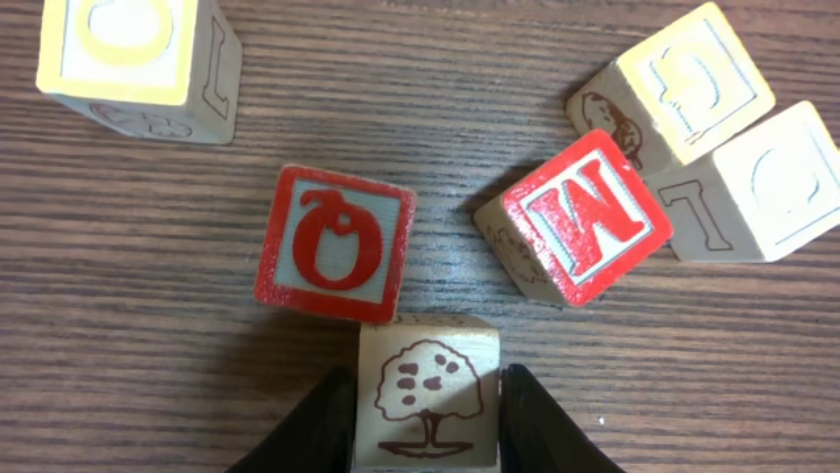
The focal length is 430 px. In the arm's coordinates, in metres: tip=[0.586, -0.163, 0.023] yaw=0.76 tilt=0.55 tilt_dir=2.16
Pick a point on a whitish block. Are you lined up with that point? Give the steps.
Whitish block: at (427, 413)
Spot straight below the gripper: (417, 388)
Error right in the image ≈ 0.001 m
Error up in the image ≈ -0.003 m
Image right, in the arm's axes = (cos(yaw), sin(yaw)) = (cos(0.76), sin(0.76)) = (0.725, 0.689)
Image up, in the arm's axes = (-sin(yaw), cos(yaw)) = (-0.689, 0.725)
Move = error right * image right + error up * image up = 0.001 * (0.725, 0.689) + (-0.003) * (-0.689, 0.725) = (0.003, -0.001) m
New position = tip + move = (0.586, -0.163) + (0.003, -0.001) = (0.589, -0.164) m
Length of the move = sqrt(0.003^2 + (-0.001)^2) = 0.003 m
Lined up (within 0.02 m)? 0.003 < 0.02, so yes
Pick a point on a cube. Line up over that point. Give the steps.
Cube: at (141, 58)
Spot straight below the gripper: (417, 388)
Error right in the image ≈ -0.059 m
Error up in the image ≈ 0.070 m
Image right, in the arm's axes = (cos(yaw), sin(yaw)) = (cos(0.76), sin(0.76)) = (0.725, 0.689)
Image up, in the arm's axes = (-sin(yaw), cos(yaw)) = (-0.689, 0.725)
Move = error right * image right + error up * image up = -0.059 * (0.725, 0.689) + 0.070 * (-0.689, 0.725) = (-0.091, 0.010) m
New position = tip + move = (0.586, -0.163) + (-0.091, 0.010) = (0.495, -0.153) m
Length of the move = sqrt((-0.091)^2 + 0.010^2) = 0.092 m
Lined up before moving (within 0.02 m)? 0.092 >= 0.02, so no
